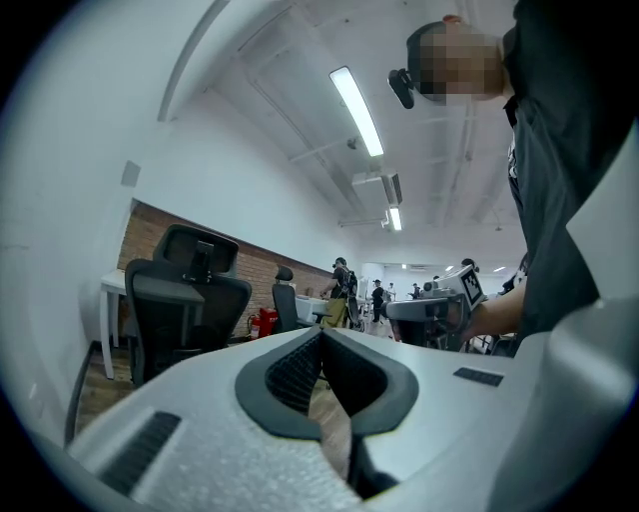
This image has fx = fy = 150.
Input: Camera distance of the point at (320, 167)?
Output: Its depth is about 9 feet.
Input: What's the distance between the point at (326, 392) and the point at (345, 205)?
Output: Close to 12 feet.
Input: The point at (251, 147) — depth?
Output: Somewhere near 6 feet.
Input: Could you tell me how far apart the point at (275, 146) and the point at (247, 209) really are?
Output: Estimated: 4 feet.
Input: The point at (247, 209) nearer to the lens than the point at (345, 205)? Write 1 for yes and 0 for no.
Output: 1
